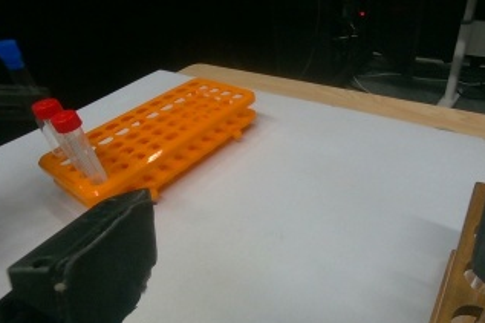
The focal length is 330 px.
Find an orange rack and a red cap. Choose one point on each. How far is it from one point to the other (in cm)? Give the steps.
Orange rack: pixel (150, 143), depth ≈ 36.8 cm
Red cap: pixel (46, 107), depth ≈ 27.7 cm
Offset in the image plane ≈ 5.6 cm
Depth offset = 36.8 − 27.7 = 9.1 cm
Total distance = √(offset in the image plane² + depth offset²) = √(5.6² + 9.1²) = 10.7 cm
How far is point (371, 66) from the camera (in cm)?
211.4
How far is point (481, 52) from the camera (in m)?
1.486
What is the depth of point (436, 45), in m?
1.918
